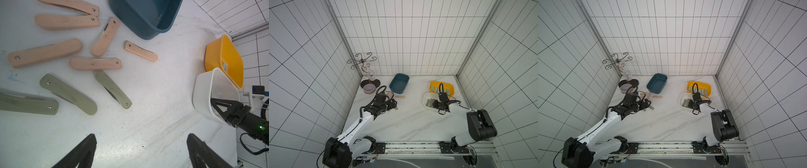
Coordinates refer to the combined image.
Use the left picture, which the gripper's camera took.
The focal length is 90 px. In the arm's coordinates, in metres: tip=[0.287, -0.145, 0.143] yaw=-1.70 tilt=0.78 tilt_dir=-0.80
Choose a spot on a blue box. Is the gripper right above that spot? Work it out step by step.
Blue box: pixel (145, 22)
Spot straight below the gripper: (108, 115)
Offset right in the picture ~ 0.051 m
Offset up in the picture ~ 0.179 m
Picture right, in the arm's axes = (cos(yaw), sin(yaw)) = (cos(-1.70), sin(-1.70)) = (-0.129, -0.992)
Picture up, in the arm's axes = (-sin(yaw), cos(yaw)) = (0.992, -0.129)
Move = offset right * picture right + offset up * picture up = 0.051 * (-0.129, -0.992) + 0.179 * (0.992, -0.129) = (0.171, -0.074) m
Target = tip + move = (0.287, -0.145) + (0.171, -0.074) = (0.458, -0.219) m
Length of the move = sqrt(0.171**2 + (-0.074)**2) = 0.186 m
Lined up (within 0.02 m)? 0.186 >= 0.02, so no
